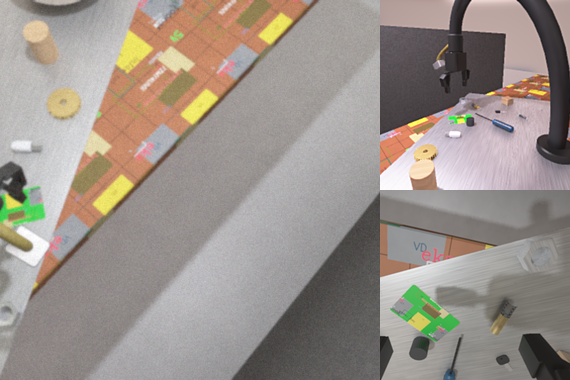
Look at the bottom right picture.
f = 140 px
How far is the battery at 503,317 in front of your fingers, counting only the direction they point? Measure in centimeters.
8.0 centimeters.

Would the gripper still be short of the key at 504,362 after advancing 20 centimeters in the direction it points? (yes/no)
No.

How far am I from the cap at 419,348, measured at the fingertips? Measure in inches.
4.8 inches.

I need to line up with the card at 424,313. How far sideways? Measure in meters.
Left 0.042 meters.

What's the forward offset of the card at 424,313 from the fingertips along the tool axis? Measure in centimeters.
9.3 centimeters.

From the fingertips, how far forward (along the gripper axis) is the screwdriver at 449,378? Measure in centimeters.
7.2 centimeters.

